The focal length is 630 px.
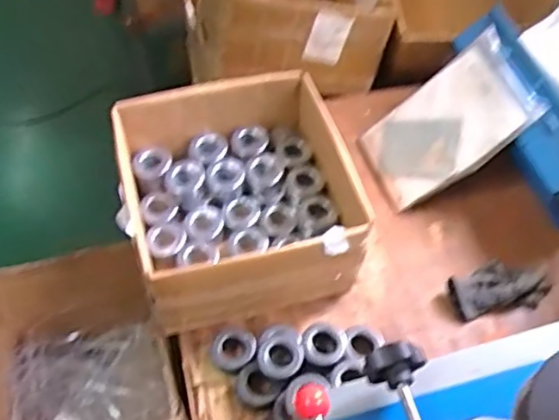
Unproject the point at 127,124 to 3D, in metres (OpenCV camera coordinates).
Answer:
(-0.241, -0.135, 1.002)

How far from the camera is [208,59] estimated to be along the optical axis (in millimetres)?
1231

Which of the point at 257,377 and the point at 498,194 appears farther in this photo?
the point at 498,194

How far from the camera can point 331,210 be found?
0.979 metres

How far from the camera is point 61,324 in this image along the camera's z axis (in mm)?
1115

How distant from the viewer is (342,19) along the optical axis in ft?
3.658

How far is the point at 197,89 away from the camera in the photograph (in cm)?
99.8

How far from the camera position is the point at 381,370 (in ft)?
2.079

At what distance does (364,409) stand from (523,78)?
588 mm

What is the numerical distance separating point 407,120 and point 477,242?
25.0cm

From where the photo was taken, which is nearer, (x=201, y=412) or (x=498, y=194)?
(x=201, y=412)

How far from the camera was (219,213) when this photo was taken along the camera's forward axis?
101.3 centimetres

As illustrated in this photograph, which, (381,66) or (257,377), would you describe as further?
(381,66)

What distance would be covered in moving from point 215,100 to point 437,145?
1.210ft

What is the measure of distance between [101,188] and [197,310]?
146.6 cm

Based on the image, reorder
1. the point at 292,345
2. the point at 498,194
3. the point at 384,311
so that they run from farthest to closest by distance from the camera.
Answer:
the point at 498,194 > the point at 384,311 > the point at 292,345

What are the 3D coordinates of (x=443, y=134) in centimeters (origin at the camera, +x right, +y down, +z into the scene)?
(27.0, -12.5, 104.3)

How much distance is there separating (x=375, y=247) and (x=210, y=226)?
10.73 inches

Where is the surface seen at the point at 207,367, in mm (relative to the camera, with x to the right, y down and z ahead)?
(-104, 226, 901)

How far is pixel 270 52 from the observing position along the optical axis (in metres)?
1.166

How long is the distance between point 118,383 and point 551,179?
2.539 feet

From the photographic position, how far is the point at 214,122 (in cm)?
105.8

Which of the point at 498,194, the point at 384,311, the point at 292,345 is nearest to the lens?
the point at 292,345
